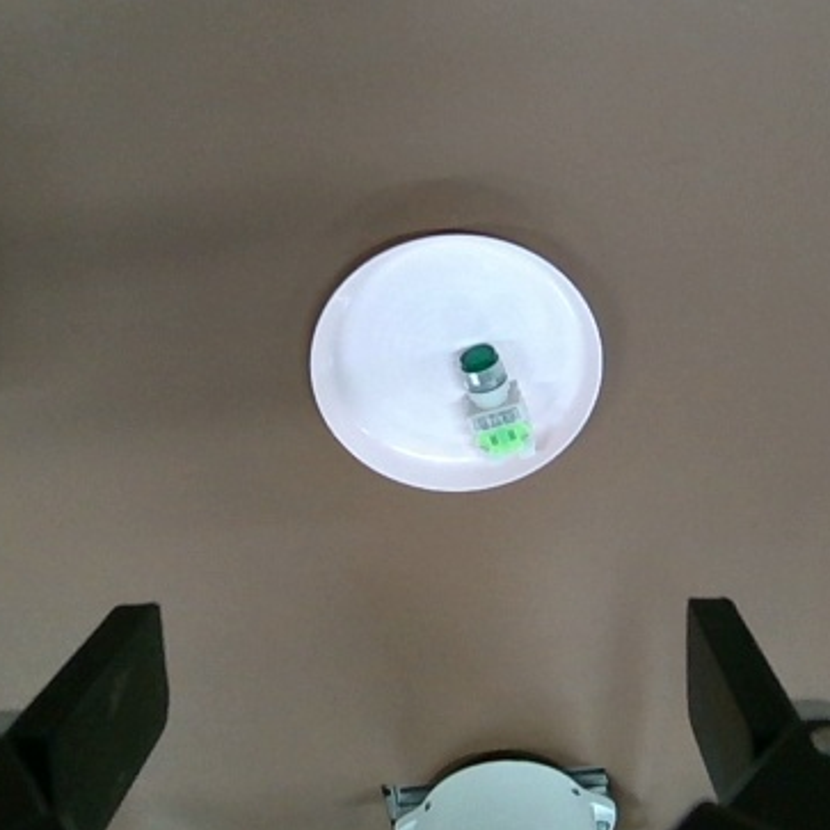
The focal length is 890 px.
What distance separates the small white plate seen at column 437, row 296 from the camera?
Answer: Roughly 552 mm.
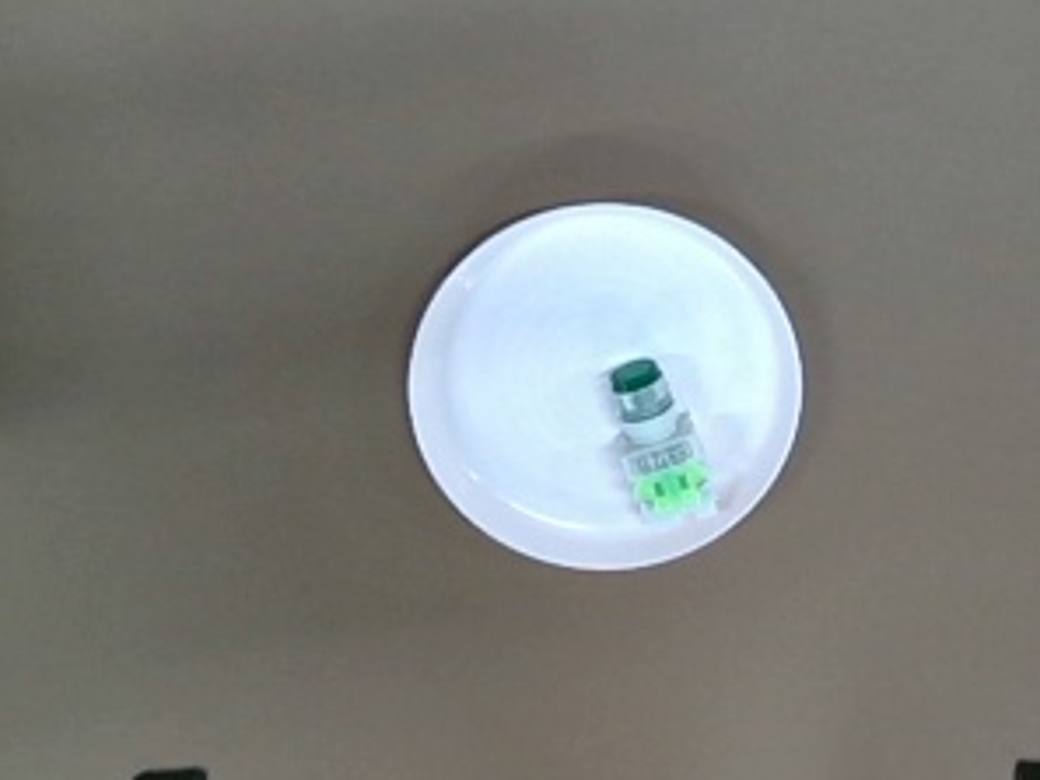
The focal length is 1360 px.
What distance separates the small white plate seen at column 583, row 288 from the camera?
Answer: Roughly 634 mm.
